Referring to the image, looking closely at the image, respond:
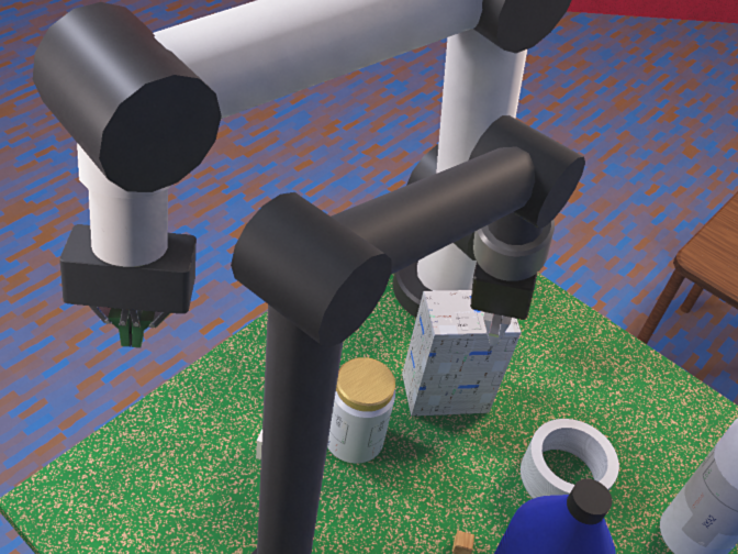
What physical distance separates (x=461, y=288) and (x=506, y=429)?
0.196 m

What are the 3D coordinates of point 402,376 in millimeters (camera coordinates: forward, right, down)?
(1112, 42, 126)

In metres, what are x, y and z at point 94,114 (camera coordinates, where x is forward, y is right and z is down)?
(0.632, -0.201, -0.119)

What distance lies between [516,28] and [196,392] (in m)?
0.560

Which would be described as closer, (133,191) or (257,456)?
(133,191)

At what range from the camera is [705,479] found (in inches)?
36.18

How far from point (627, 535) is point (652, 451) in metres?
0.128

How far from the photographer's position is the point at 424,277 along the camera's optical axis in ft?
3.839

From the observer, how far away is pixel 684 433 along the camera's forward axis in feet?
3.637

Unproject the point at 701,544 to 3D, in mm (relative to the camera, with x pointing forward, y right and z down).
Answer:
(958, 357, 287)

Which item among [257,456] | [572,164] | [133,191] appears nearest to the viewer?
[572,164]

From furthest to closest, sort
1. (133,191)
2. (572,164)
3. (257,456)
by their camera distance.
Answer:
(257,456) > (133,191) > (572,164)

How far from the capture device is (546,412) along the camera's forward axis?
1102 millimetres

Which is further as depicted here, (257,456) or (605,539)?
(257,456)

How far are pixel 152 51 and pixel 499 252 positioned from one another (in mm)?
314

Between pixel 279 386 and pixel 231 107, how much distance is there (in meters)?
0.277

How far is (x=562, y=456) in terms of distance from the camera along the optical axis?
3.481 ft

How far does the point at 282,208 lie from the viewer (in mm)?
473

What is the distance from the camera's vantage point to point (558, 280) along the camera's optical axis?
2.540 meters

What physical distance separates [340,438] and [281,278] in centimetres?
55.3

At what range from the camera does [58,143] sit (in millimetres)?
2675

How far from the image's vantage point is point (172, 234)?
0.805m
